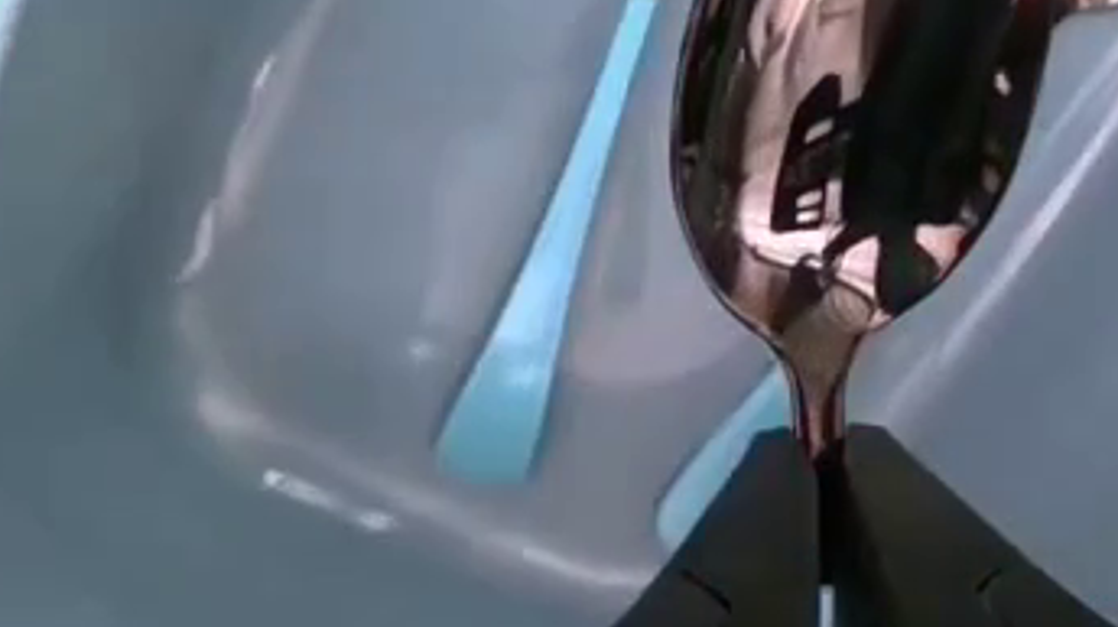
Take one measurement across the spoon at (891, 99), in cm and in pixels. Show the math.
Real size ≈ 3.3 cm
Opposite edges: (687, 31), (1020, 142)
Size in pixels = √((1020 - 687)² + (142 - 31)²) = 351 px
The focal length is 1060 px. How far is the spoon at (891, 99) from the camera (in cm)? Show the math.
Depth = focal length · real size / size in pixels = 1060 · 3.3 / 351 = 10.0 cm
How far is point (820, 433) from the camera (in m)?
0.101
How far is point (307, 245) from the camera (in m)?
0.207
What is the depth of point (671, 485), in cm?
23.7
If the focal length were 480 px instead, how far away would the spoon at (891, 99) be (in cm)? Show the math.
Depth = focal length · real size / size in pixels = 480 · 3.3 / 351 = 4.5 cm
